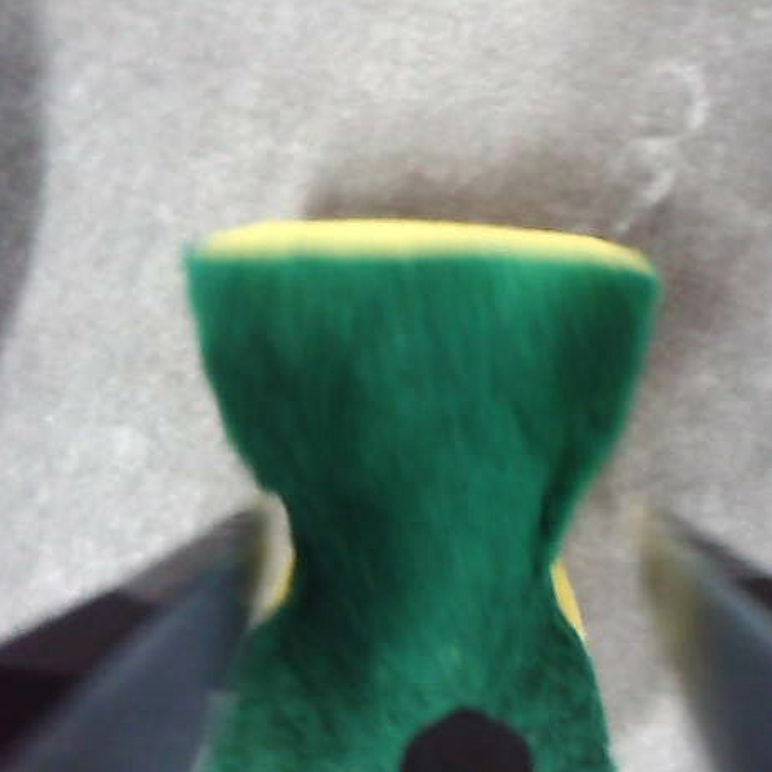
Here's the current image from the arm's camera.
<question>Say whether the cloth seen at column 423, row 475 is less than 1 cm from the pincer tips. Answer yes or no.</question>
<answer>no</answer>
